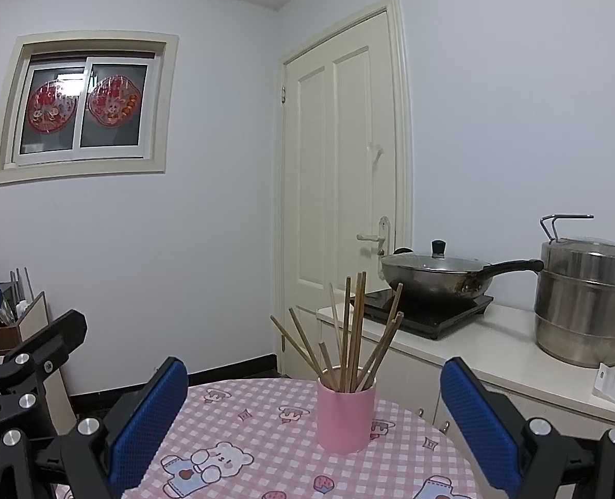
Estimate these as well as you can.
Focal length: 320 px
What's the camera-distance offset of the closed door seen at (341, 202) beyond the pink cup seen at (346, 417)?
1108 mm
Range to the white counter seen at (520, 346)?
560 mm
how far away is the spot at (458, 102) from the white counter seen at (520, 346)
831 mm
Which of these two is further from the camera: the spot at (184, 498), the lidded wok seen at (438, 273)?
The lidded wok seen at (438, 273)
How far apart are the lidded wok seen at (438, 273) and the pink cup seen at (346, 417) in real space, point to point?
431 mm
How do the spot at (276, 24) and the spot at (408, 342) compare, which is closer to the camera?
The spot at (408, 342)
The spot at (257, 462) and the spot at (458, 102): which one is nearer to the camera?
The spot at (257, 462)
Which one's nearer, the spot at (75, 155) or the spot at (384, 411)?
The spot at (384, 411)
